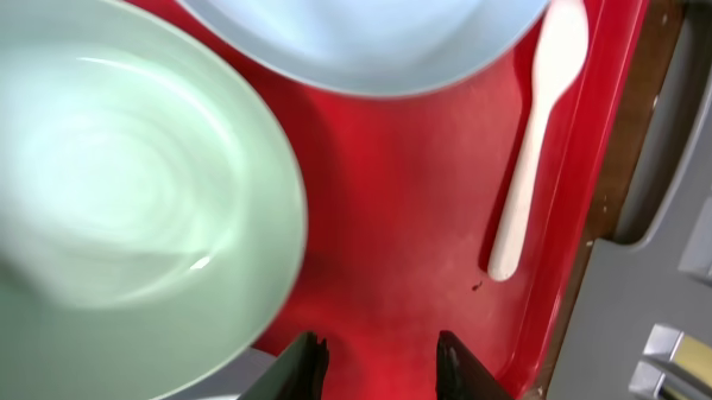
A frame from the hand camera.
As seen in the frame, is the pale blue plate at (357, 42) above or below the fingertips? In the frame, the pale blue plate at (357, 42) is above the fingertips.
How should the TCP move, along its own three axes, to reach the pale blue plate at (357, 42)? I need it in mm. Shift 9 mm left, 67 mm up and 93 mm forward.
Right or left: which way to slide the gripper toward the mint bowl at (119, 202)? Left!
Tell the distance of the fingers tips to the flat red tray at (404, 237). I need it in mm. Estimated at 105 mm.
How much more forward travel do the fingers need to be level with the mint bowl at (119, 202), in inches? 2.1 in ahead.
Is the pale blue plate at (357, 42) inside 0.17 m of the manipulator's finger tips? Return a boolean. True
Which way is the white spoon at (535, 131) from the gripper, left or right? right
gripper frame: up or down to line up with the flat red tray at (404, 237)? In the tool frame, pointing straight at the flat red tray at (404, 237) requires the gripper to move down.
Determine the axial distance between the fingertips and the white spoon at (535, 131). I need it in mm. Still 130 mm.
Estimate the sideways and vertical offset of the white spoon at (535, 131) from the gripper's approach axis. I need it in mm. In the gripper's own frame, pointing the fingers straight at the white spoon at (535, 131) calls for a shift of 82 mm right and 23 mm up.
